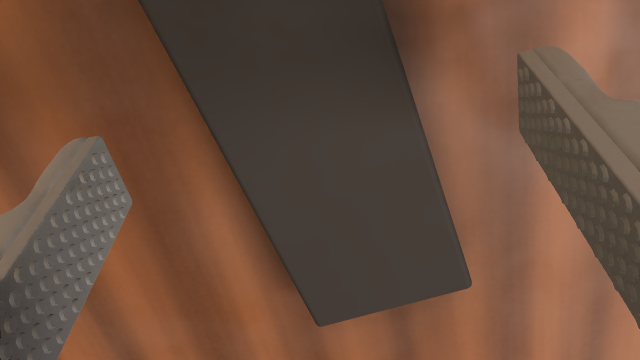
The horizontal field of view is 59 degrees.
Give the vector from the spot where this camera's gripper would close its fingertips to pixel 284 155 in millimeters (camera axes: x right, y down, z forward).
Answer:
(-7, 5, 13)

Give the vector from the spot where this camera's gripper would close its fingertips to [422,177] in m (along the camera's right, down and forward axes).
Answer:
(0.032, 0.011, 0.017)

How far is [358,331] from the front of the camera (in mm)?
223

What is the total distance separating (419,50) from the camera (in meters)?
0.161

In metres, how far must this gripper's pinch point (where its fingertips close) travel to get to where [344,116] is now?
0.012

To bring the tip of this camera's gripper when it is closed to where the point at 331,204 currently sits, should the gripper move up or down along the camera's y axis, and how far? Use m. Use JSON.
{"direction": "down", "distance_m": 0.019}

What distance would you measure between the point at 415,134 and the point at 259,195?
0.048m

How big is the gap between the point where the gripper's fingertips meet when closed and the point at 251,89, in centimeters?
1.9

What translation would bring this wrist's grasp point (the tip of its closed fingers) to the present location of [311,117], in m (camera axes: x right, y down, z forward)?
(0.000, -0.005, 0.007)

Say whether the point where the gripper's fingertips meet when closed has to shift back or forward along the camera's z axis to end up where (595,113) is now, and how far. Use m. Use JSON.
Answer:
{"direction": "back", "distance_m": 0.043}

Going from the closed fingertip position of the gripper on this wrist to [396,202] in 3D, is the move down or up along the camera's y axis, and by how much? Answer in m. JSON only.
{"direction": "down", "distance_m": 0.019}

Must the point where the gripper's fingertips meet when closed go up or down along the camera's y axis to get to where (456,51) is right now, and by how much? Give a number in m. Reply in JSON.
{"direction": "up", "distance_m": 0.024}

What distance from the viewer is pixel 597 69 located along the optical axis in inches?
6.44

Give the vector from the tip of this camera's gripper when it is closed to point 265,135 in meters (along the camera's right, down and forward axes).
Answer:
(-0.012, 0.000, 0.010)

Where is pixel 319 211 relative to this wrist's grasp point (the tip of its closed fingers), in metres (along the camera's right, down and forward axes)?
(0.003, 0.021, 0.024)

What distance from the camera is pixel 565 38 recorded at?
159 millimetres

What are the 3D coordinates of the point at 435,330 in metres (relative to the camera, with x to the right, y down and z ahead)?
(0.045, 0.059, 0.223)

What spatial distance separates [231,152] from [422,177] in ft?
0.179

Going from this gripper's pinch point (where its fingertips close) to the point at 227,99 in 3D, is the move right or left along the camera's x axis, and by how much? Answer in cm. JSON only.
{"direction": "left", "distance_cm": 2.2}

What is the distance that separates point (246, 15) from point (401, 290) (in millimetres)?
101
